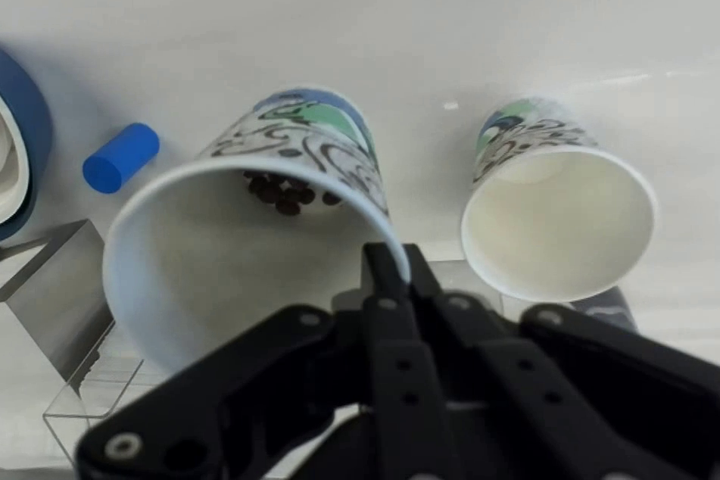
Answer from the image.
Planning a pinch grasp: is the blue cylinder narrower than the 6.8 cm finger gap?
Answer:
yes
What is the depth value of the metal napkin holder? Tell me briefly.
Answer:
43.5 cm or so.
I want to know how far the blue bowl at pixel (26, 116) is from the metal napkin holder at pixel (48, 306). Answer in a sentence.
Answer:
It's about 14.8 cm.
